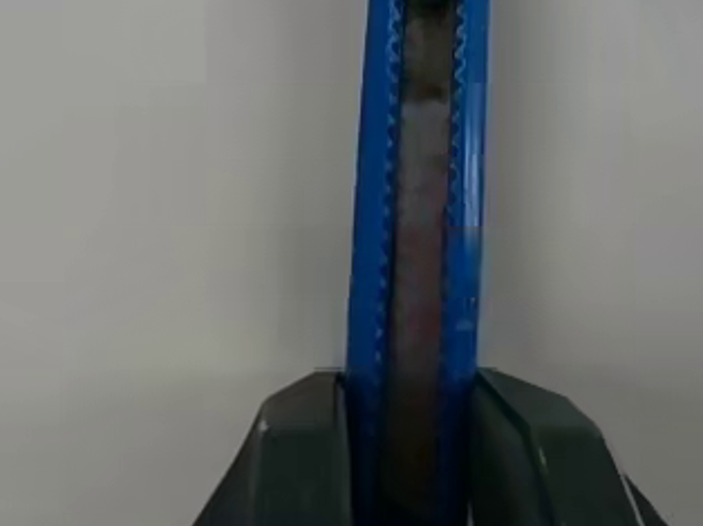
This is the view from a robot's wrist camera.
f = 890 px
**Question:** What distance is the blue cutter near column 419, row 245 from the camera at (centimeters)? Tell me briefly.
**Answer:** Roughly 9.5 cm.

**Question:** From the camera, how far is the spot at pixel column 433, row 386 (centimeters)? Tell me briefly.
**Answer:** About 9.2 cm.

**Question:** What's the distance to the spot at pixel column 294, row 365 from the camera position (centimeters)? Tell me briefly.
**Answer:** 10.4 cm, roughly.

**Question:** What's the z-distance of the spot at pixel column 182, row 332 from the camera (centimeters)? Tell me briefly.
**Answer:** It's roughly 10.9 cm from the lens.

**Question:** Judging from the image, how far is the spot at pixel column 294, row 365 from the blue cutter near column 419, row 245 (centimeters)? Tell me briefly.
**Answer:** Close to 2.2 cm.

